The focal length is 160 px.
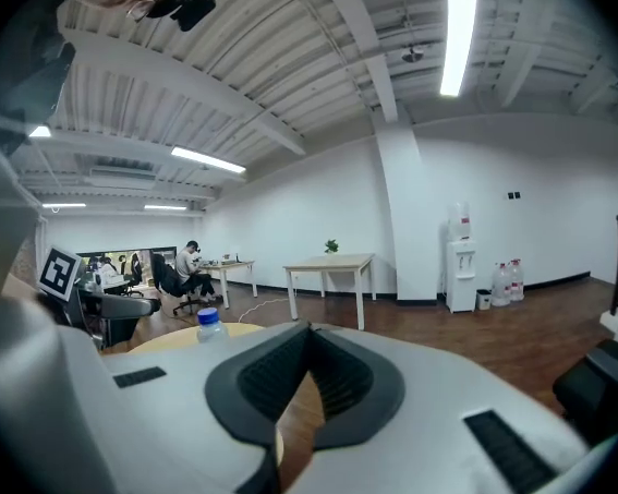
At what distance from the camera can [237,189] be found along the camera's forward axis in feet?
12.541

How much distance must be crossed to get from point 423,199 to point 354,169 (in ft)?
3.575

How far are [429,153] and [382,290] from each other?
2058 mm

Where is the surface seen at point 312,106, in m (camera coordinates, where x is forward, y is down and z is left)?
(1.851, -1.918, -0.046)

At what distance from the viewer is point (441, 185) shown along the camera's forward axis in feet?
5.706

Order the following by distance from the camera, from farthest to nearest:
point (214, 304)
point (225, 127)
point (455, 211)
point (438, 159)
1. point (214, 304)
2. point (225, 127)
3. point (438, 159)
4. point (455, 211)

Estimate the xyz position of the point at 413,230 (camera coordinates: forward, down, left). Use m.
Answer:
(1.871, -0.200, -1.308)

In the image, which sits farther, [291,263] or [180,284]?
[291,263]

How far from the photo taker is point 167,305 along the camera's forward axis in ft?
8.493

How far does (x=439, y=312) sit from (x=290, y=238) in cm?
259.8

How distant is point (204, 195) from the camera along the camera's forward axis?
4.113 m

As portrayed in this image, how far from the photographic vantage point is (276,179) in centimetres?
313.2

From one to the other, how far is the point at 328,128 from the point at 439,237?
7.728ft

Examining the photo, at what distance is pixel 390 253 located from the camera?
87.63 inches

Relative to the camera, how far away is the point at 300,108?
1.874 m

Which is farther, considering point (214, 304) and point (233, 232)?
point (233, 232)

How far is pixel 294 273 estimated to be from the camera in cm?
315.2

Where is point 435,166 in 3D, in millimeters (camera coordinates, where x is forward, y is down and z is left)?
(1740, -1054, -1668)

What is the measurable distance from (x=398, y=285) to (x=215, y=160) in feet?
9.901

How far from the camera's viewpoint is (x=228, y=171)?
3.086 m

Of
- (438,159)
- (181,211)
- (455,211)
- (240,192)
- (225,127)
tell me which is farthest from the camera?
(181,211)

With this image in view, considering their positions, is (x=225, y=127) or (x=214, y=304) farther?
(x=214, y=304)

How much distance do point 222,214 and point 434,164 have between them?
4.772 meters
